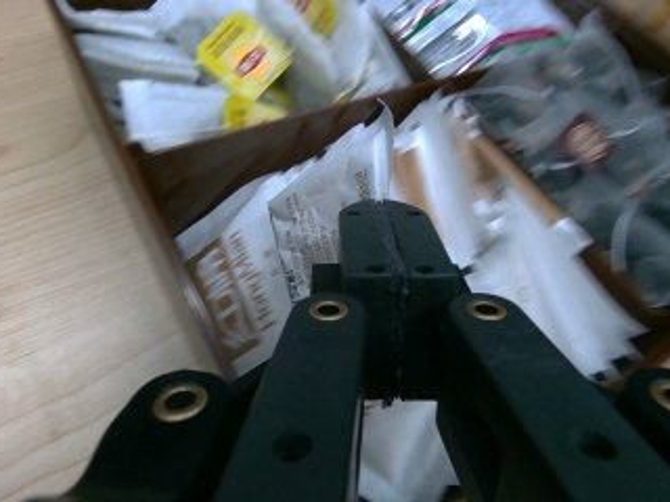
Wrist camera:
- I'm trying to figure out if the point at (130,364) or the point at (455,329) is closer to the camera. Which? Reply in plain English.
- It's the point at (455,329).
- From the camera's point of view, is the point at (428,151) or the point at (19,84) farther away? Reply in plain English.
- That would be the point at (19,84).
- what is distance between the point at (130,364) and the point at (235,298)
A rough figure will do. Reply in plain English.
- Around 43 millimetres.
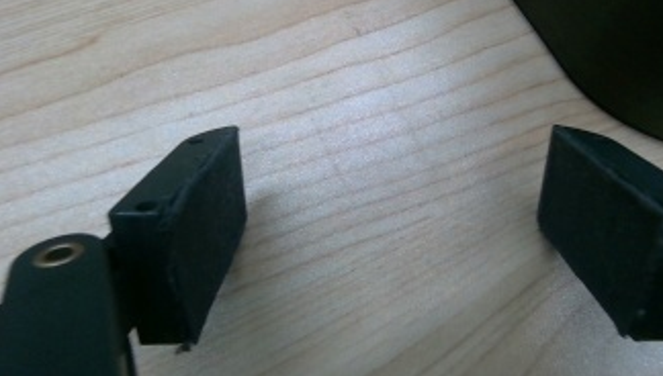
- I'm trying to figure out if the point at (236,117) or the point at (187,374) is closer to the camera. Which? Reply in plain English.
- It's the point at (187,374).
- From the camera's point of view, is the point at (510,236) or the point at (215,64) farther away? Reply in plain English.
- That would be the point at (215,64).
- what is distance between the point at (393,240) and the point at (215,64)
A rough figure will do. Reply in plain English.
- Around 69 millimetres.
